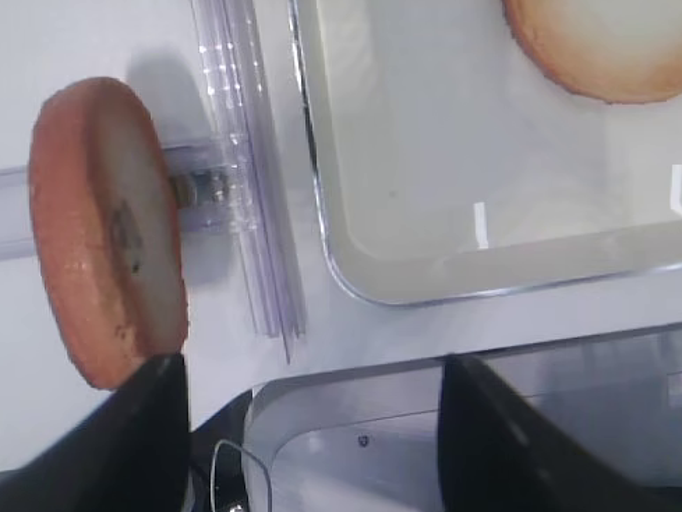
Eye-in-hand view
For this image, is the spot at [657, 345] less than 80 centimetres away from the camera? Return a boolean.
True
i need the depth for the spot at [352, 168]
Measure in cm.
26.4 centimetres.
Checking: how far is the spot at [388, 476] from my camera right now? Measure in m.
I'd estimate 0.581 metres.
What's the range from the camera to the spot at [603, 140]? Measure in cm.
The spot at [603, 140] sits about 26.8 centimetres away.
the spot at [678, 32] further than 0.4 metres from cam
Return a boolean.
False
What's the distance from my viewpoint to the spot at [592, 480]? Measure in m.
Its depth is about 0.081 metres.
